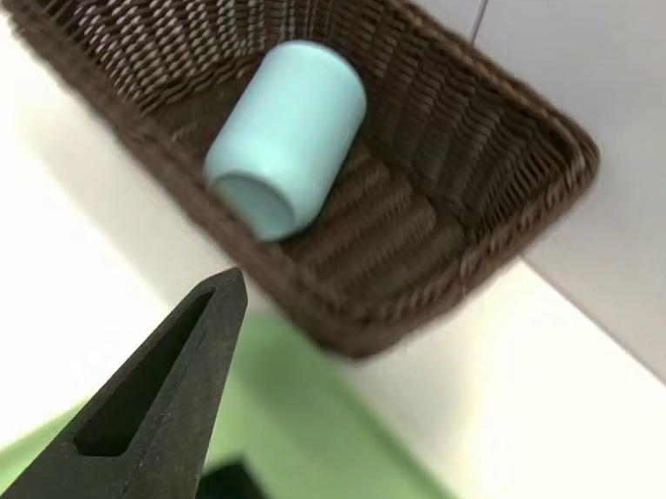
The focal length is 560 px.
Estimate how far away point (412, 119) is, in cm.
37.5
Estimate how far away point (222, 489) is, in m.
0.248
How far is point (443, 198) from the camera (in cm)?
38.8
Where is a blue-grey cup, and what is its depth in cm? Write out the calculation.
Position in the image: (287, 136)
Edges: (234, 108), (339, 170)
Size in pixels = √((339 − 234)² + (170 − 108)²) = 122 px
Physical size ≈ 6.7 cm
Distance = focal length × physical size / size in pixels = 560 × 6.7 / 122 = 30.8 cm
